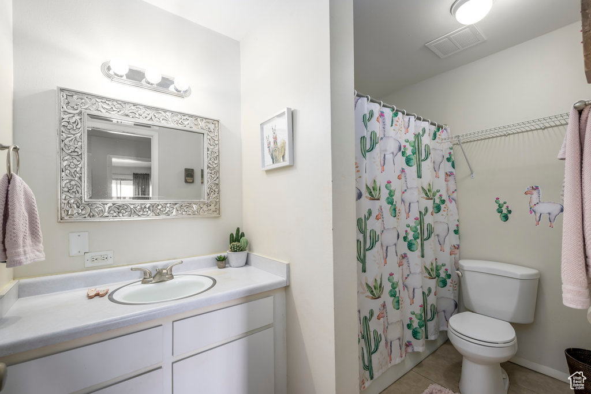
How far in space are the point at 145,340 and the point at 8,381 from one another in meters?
0.38

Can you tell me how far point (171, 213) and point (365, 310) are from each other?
1345mm

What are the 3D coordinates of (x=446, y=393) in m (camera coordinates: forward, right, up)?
(1.61, 0.97, -1.27)

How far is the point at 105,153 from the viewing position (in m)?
1.38

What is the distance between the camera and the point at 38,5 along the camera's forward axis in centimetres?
126

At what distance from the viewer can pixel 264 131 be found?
5.12ft

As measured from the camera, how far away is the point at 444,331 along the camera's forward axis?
2191mm

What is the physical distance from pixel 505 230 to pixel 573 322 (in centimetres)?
69

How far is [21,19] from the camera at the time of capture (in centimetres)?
122

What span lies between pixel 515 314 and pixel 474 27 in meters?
2.04

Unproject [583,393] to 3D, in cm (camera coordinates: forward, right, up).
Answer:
(138, 159, -109)

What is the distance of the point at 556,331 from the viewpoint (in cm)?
178

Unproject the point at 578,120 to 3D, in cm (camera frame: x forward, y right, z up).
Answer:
(87, 99, 27)

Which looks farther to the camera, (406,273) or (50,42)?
(406,273)

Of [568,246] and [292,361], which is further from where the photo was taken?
[292,361]

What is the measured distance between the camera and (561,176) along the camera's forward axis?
5.73 feet

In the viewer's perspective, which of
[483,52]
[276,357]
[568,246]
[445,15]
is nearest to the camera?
[568,246]

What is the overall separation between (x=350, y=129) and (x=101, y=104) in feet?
4.43

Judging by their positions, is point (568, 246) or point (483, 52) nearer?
point (568, 246)

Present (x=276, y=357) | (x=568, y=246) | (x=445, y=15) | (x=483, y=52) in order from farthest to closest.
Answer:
1. (x=483, y=52)
2. (x=445, y=15)
3. (x=276, y=357)
4. (x=568, y=246)

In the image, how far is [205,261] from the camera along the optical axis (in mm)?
1650

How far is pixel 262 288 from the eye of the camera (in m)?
1.30

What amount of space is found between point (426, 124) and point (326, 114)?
1224 millimetres
